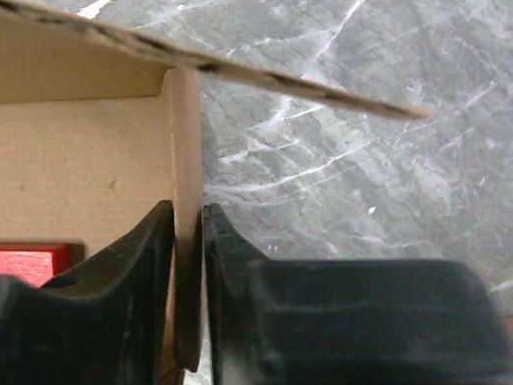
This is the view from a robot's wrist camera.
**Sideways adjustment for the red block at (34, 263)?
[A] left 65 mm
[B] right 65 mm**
A

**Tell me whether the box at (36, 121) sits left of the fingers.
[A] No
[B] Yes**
B

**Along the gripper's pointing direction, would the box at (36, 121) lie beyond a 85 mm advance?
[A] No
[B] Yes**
A

